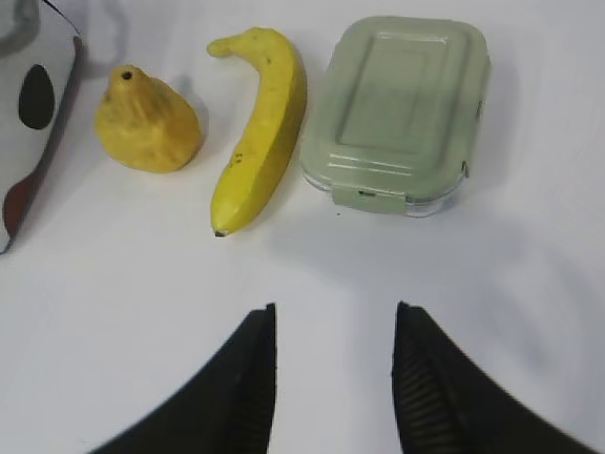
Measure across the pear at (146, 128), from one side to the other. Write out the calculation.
Actual size ≈ 6.6 cm
Edges: (128, 166), (168, 84)
Size in pixels = √((168 - 128)² + (166 - 84)²) = 91 px
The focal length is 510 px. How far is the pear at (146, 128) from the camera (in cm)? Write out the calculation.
Distance = focal length · actual size / size in pixels = 510 · 6.6 / 91 = 37.0 cm
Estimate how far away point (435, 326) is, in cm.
10.4
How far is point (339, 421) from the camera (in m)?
0.298
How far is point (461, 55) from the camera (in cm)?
33.9
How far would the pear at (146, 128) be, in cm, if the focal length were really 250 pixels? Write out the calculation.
Distance = focal length · actual size / size in pixels = 250 · 6.6 / 91 = 18.1 cm
